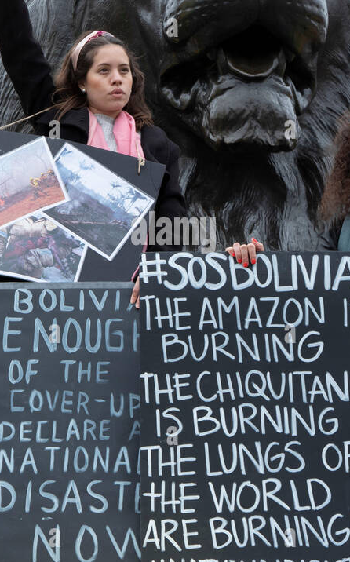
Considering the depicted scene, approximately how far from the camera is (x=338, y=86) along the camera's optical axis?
16.4 feet

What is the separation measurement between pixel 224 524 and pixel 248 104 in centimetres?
132

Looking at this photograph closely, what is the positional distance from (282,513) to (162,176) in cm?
114

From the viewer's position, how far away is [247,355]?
3986 millimetres

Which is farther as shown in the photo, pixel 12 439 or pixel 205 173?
pixel 205 173

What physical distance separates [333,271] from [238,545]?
0.77 m

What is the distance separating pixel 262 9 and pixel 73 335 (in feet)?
3.71

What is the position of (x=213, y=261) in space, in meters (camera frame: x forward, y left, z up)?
(4.05, -0.10, 0.05)

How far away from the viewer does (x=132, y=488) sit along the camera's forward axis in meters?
3.89

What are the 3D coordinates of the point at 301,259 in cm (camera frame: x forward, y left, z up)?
(408, -33, 6)

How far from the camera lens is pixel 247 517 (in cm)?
384

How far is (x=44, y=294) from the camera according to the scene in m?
4.09

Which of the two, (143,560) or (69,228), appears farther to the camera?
(69,228)

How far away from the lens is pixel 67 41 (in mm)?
4970

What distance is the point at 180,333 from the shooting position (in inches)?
156

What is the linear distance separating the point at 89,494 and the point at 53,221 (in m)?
0.89

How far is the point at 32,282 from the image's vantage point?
4136 mm

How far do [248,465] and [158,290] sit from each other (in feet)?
1.66

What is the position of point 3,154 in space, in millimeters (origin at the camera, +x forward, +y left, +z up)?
(4469, 496, 367)

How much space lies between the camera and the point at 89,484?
388cm

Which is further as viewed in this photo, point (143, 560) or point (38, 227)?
point (38, 227)
